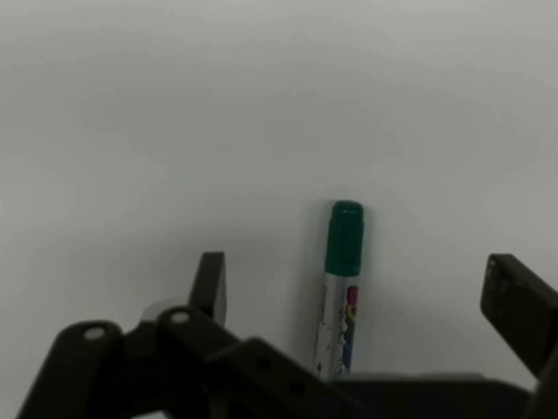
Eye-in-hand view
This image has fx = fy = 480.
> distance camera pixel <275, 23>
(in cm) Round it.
About 22 cm.
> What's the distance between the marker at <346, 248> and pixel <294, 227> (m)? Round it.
It's about 0.03 m.
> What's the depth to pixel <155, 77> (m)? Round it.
Depth: 0.22 m.
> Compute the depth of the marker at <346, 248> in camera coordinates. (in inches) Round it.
Approximately 9 in.
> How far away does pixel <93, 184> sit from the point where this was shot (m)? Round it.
Close to 0.23 m.
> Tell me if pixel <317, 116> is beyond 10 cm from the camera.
yes
